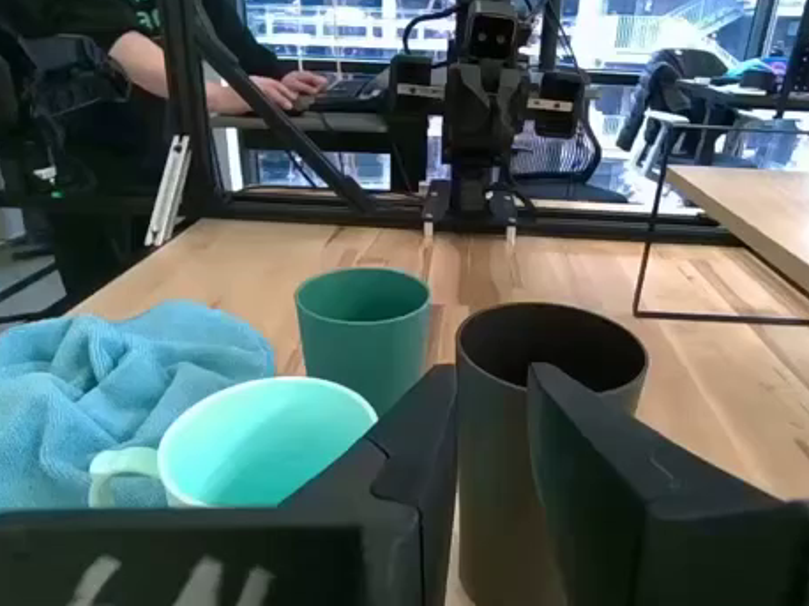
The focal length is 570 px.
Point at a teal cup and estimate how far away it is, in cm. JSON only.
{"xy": [359, 304], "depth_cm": 37.4}
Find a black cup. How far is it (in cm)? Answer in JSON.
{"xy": [516, 334], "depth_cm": 26.5}
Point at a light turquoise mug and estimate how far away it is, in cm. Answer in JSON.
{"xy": [258, 439], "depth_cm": 27.1}
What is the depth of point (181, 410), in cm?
35.9
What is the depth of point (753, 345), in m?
0.515
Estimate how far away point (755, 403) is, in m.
0.430
